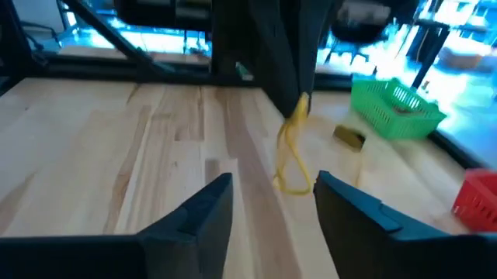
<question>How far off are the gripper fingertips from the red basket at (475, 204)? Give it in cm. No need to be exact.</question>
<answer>31 cm.</answer>
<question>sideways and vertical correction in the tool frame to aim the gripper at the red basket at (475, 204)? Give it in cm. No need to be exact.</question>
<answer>Right: 25 cm, then down: 12 cm.</answer>
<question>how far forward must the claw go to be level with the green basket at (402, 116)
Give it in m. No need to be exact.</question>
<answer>0.30 m.</answer>
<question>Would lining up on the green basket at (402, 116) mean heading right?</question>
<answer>Yes.</answer>
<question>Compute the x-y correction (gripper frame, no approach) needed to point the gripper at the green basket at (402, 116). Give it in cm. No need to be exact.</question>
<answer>Right: 23 cm, then down: 5 cm.</answer>
